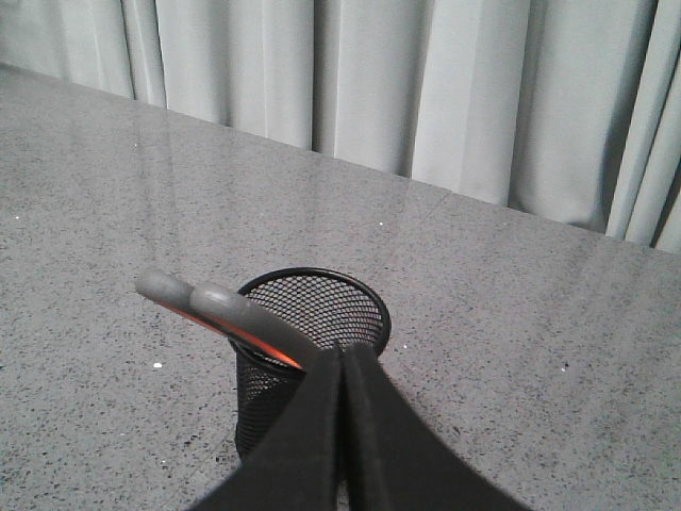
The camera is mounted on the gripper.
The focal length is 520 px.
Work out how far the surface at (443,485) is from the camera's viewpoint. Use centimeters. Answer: 6.4 centimeters or so.
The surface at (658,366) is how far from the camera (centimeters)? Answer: I'd estimate 42.1 centimeters.
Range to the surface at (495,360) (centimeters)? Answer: That's 41.2 centimeters.
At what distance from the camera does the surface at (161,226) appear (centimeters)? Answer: It's roughly 53.6 centimeters from the lens.
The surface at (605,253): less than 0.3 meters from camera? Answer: No.
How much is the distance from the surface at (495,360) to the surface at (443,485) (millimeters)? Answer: About 369 millimeters, straight-line.
